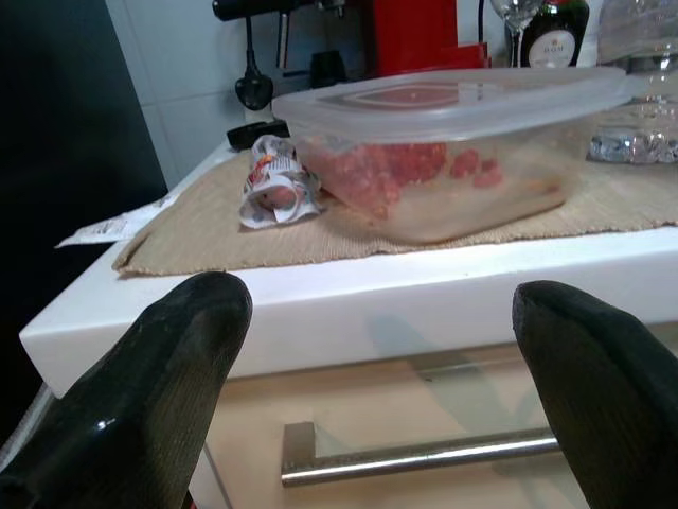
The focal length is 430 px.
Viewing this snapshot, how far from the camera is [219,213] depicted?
25.4 centimetres

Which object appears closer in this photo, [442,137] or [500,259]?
[442,137]

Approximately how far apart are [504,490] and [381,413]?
0.098 metres

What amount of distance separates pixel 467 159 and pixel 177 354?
0.131 m

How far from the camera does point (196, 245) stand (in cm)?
21.7

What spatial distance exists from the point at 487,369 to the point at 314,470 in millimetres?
92

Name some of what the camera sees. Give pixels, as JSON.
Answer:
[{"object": "container", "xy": [444, 150]}]

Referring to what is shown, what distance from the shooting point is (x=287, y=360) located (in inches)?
6.85

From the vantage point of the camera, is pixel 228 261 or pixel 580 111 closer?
pixel 580 111

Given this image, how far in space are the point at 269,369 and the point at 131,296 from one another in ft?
0.220

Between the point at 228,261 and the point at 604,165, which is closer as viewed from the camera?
the point at 228,261

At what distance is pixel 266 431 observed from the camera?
0.676 feet

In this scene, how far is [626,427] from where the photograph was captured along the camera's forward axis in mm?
63

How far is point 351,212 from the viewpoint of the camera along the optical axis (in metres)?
0.228

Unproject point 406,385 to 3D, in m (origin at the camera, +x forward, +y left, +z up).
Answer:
(0.198, -0.029, -0.060)

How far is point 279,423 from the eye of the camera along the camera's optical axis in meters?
0.204

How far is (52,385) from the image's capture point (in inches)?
6.85

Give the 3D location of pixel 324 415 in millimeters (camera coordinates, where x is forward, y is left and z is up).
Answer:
(203, 8, -76)
